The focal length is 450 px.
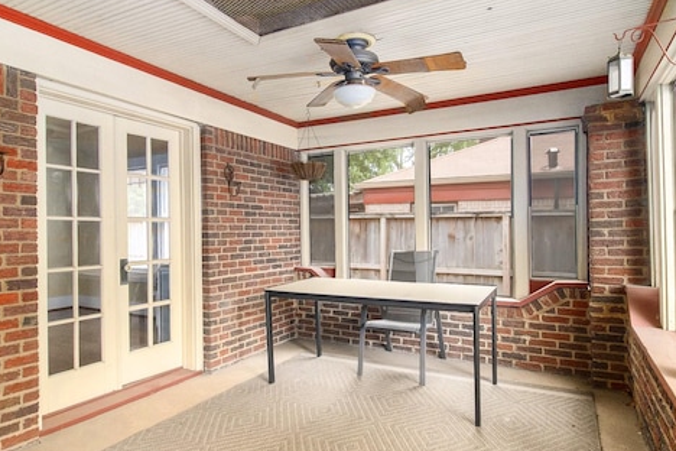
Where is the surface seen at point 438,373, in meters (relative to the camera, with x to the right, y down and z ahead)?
(0.83, 1.25, 3.88)

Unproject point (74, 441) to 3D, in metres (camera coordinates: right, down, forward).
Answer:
(-1.58, 1.29, 2.58)

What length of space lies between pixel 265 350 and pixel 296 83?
8.52 feet

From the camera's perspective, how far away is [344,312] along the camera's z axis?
4884 mm

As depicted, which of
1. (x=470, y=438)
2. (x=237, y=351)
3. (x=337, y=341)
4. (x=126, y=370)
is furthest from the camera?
(x=337, y=341)

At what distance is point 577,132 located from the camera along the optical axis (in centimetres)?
409

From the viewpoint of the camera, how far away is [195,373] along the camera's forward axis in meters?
3.79

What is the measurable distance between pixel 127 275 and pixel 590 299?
11.8 ft

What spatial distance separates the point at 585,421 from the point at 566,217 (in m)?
1.74

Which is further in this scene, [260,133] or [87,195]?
[260,133]

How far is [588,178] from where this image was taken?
12.3ft

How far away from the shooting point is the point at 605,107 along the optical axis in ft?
11.8

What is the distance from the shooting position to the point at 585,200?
3968 mm

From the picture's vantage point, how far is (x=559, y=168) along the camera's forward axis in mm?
4148

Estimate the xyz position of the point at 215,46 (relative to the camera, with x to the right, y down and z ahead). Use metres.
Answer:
(-0.84, -1.21, 3.02)

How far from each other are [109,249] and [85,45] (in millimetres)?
1411

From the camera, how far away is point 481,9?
2.64 m

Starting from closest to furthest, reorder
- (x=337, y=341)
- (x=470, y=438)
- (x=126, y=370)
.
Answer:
(x=470, y=438) → (x=126, y=370) → (x=337, y=341)

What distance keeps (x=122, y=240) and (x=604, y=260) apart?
367 centimetres

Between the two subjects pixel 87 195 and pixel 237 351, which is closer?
pixel 87 195

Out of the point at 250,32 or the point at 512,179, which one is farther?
the point at 512,179

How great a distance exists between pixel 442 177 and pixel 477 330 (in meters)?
2.27

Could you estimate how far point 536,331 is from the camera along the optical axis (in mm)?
4053
